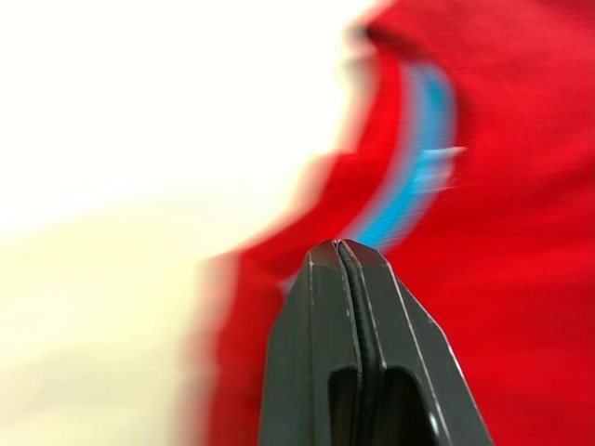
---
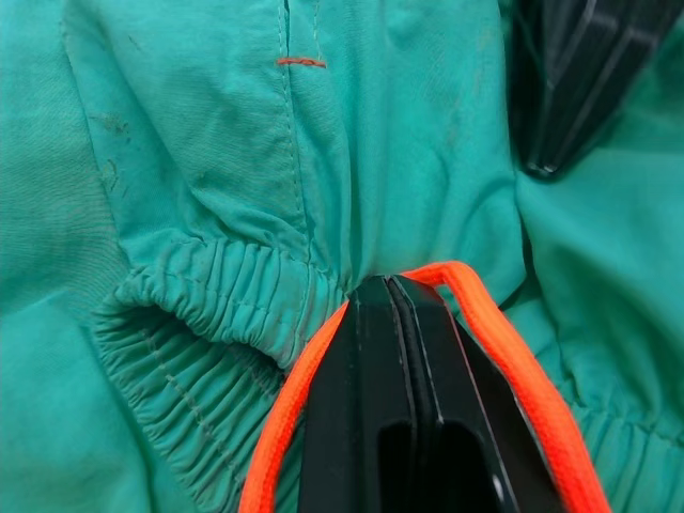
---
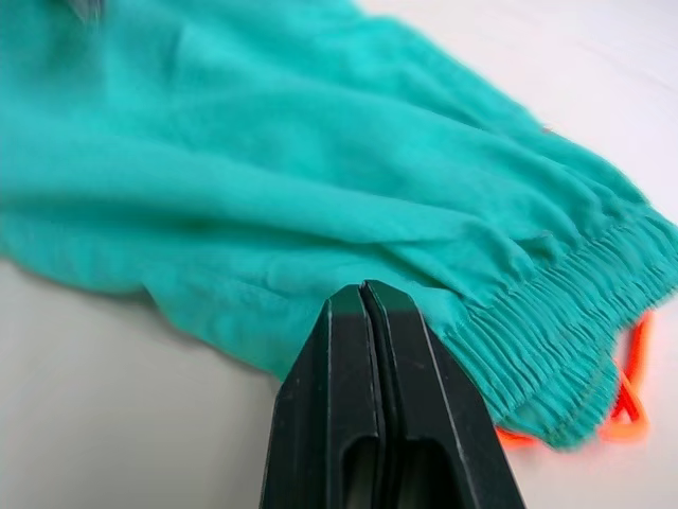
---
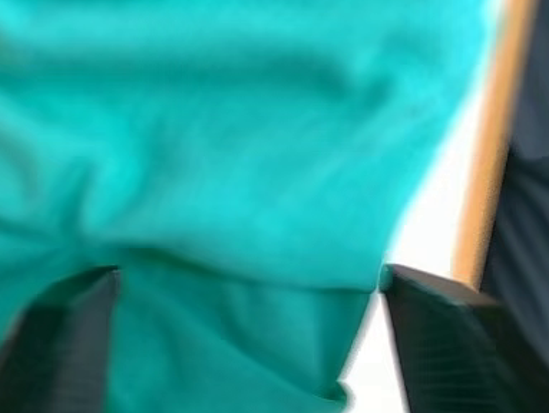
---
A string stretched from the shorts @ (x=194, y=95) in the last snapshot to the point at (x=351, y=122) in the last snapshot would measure 3 centimeters.
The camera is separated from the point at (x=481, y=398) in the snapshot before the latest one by 6 centimeters.
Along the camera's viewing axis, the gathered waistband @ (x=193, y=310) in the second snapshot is 8 centimeters out.
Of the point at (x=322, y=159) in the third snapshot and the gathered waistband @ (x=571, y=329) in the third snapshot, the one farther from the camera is the point at (x=322, y=159) in the third snapshot.
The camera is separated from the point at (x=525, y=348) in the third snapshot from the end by 7 centimeters.
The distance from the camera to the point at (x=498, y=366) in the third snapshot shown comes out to 11 centimeters.
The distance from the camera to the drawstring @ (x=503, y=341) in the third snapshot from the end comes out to 7 centimeters.
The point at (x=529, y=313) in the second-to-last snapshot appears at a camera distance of 12 centimeters.
